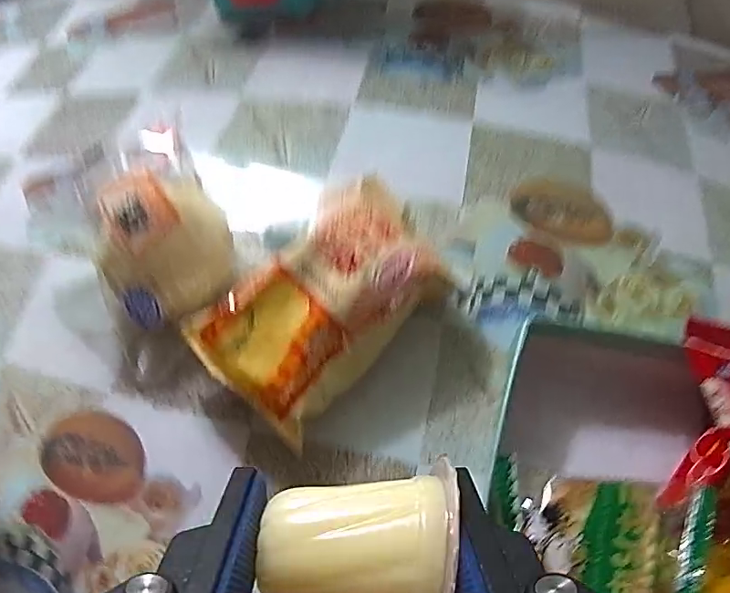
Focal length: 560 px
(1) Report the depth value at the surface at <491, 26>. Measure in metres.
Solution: 0.341 metres
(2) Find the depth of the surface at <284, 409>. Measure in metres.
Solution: 0.194 metres
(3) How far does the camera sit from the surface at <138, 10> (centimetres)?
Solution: 37.4 centimetres
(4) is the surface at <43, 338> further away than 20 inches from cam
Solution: no
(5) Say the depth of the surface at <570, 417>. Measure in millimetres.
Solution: 212 millimetres
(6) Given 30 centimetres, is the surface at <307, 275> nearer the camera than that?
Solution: yes
